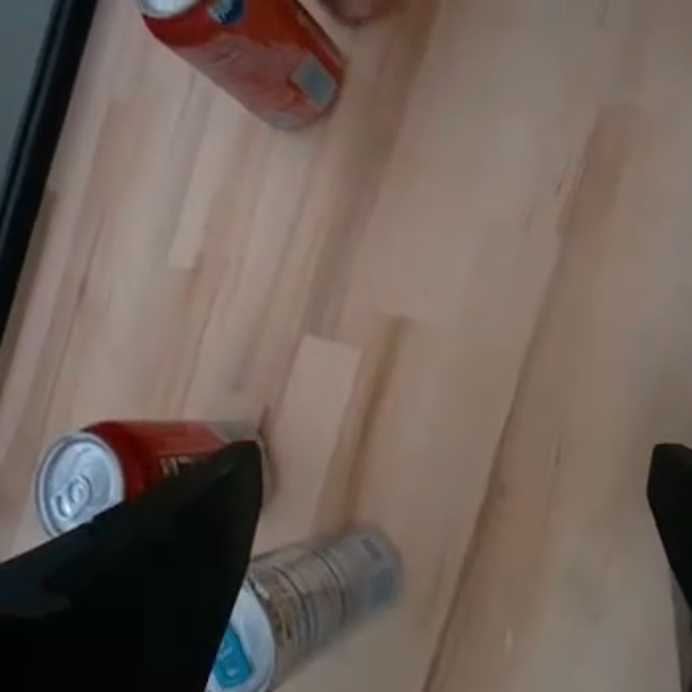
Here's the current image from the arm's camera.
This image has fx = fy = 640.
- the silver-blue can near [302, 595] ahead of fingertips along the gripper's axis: 0.121 m
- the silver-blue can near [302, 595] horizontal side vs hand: left
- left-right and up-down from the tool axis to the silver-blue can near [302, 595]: 0.052 m to the left / 0.126 m down
